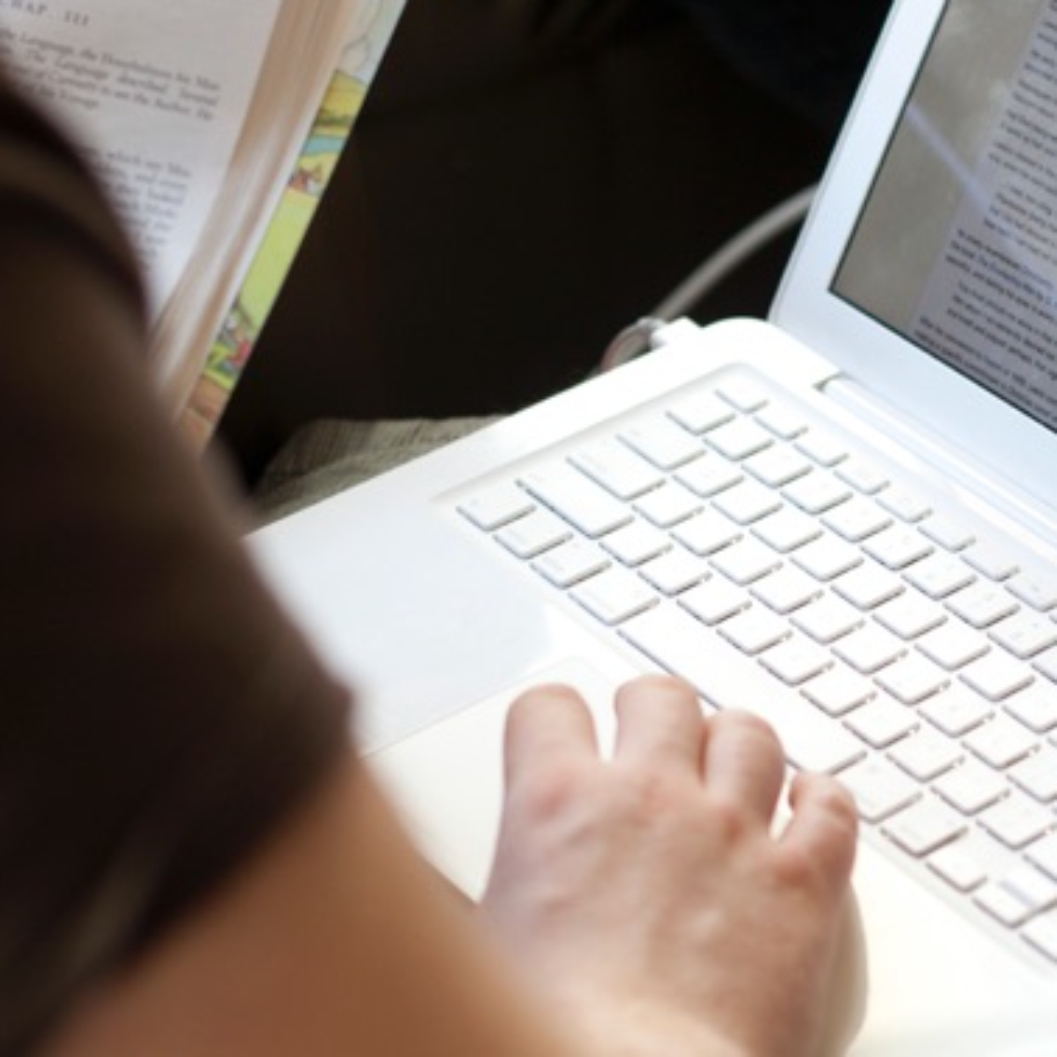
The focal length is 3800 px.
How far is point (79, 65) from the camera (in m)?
1.119
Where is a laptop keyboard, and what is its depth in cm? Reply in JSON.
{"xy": [912, 664], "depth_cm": 109.7}
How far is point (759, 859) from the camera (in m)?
0.972
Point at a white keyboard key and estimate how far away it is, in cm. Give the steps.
Position in the image: (742, 686)
Endpoints: (636, 616), (851, 761)
Size in pixels = √((851 − 636)² + (761 − 616)²) = 259 px
Actual size ≈ 7.5 cm
Distance = focal length × actual size ÷ size in pixels = 3800 × 7.5 ÷ 259 = 110.0 cm
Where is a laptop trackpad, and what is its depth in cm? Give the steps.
Position in the image: (473, 770)
Endpoints: (409, 834), (585, 661)
Size in pixels = √((585 − 409)² + (834 − 661)²) = 247 px
Actual size ≈ 6.8 cm
Distance = focal length × actual size ÷ size in pixels = 3800 × 6.8 ÷ 247 = 104.6 cm
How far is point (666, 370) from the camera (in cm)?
120.3
